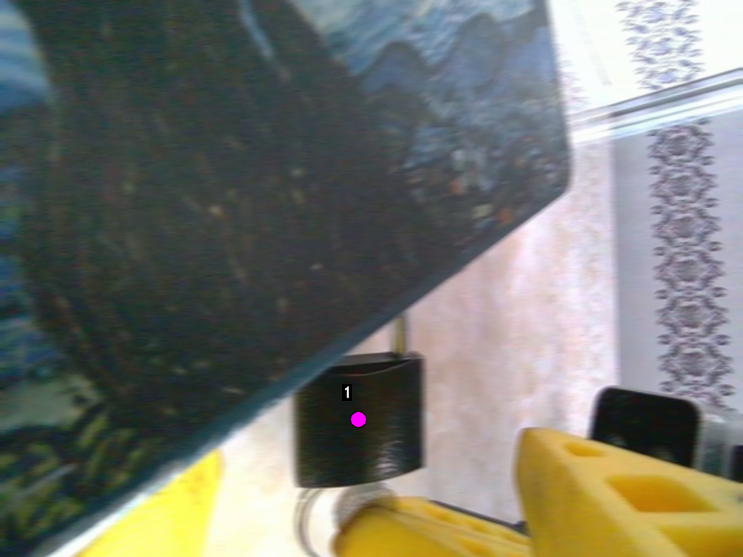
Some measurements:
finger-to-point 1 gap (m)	0.009
